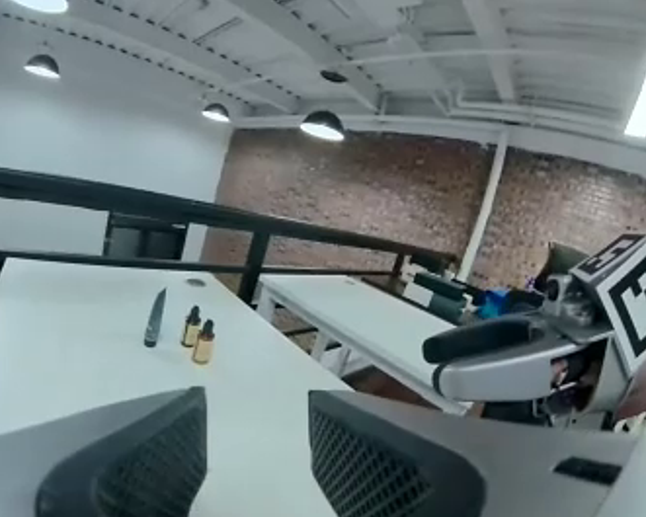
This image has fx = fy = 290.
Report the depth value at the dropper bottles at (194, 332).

20.0 in

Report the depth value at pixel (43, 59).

89.3 in

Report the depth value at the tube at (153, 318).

17.7 in

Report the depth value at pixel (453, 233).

145.4 in

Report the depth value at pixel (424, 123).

149.1 in

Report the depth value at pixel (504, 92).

103.4 in

